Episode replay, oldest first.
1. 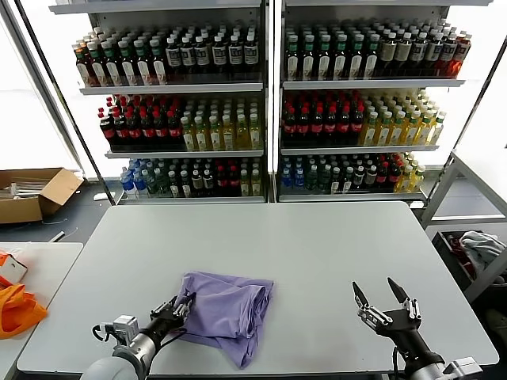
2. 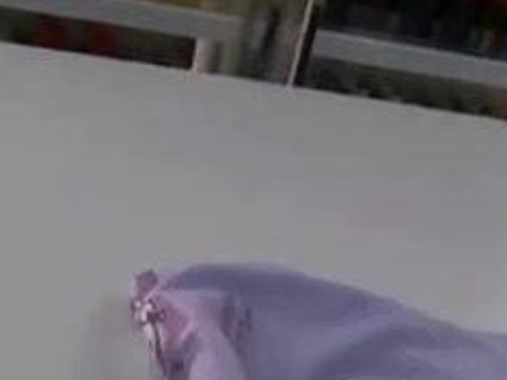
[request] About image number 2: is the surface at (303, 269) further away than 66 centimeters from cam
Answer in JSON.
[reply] {"answer": false}
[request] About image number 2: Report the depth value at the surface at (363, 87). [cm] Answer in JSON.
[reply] {"answer_cm": 145.2}
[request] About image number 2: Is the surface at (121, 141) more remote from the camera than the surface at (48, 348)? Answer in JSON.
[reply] {"answer": true}
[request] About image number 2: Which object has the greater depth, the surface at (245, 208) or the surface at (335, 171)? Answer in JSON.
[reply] {"answer": "surface at (335, 171)"}
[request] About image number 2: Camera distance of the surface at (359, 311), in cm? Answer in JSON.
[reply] {"answer_cm": 28.4}
